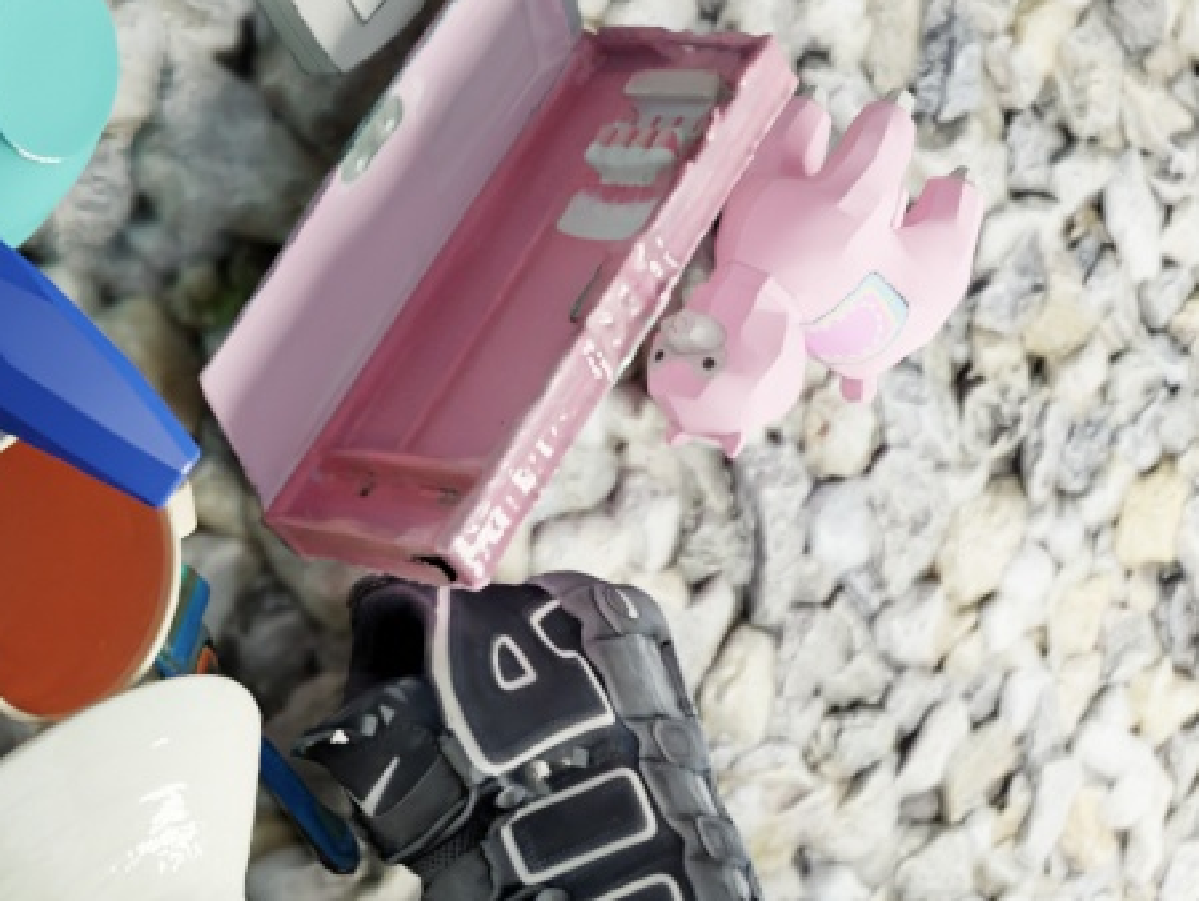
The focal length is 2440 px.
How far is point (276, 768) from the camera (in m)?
0.834
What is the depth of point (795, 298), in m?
0.930
